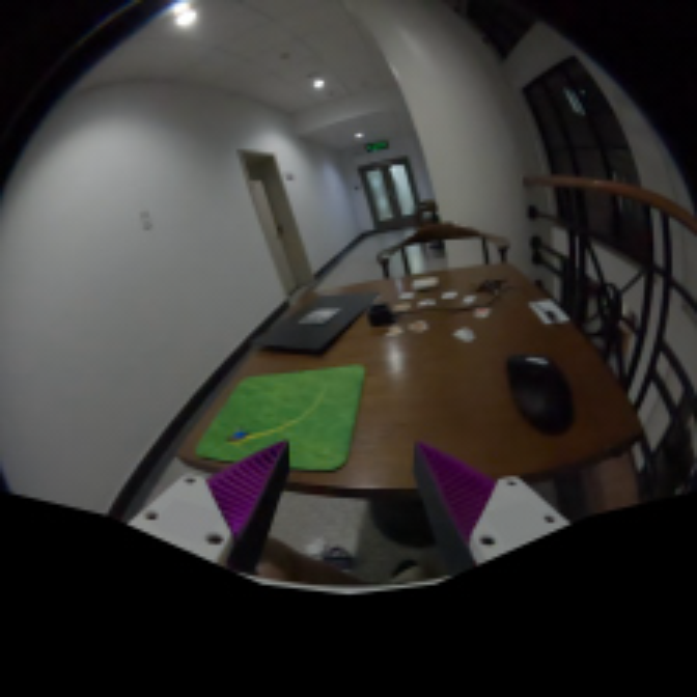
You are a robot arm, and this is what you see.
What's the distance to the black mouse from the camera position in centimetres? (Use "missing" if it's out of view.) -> 24.0
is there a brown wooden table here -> Yep
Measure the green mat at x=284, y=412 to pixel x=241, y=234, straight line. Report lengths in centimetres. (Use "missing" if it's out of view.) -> 255.3
